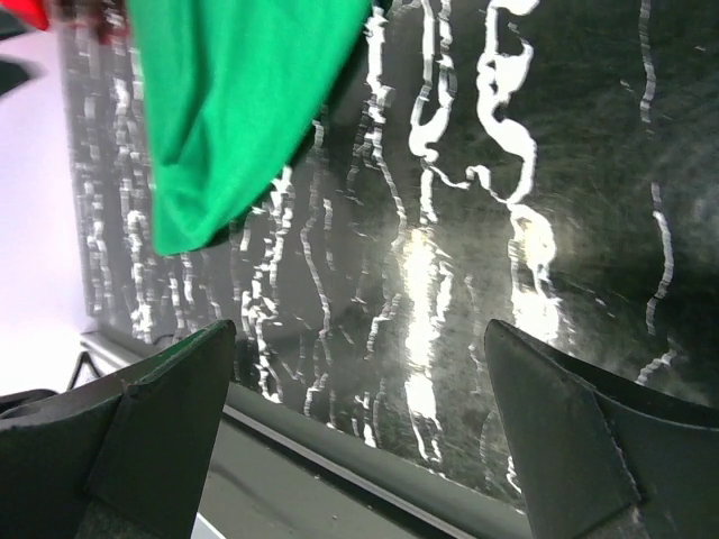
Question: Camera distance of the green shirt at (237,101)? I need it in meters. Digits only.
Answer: 0.307

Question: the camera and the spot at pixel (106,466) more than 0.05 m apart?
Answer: Yes.

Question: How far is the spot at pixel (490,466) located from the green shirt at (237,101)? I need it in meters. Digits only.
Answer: 0.279

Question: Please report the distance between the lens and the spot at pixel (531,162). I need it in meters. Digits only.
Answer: 0.184

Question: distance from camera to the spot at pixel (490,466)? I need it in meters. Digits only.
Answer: 0.215

